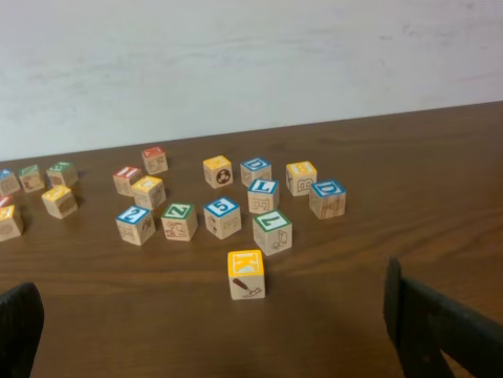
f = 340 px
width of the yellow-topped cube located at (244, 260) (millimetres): 29
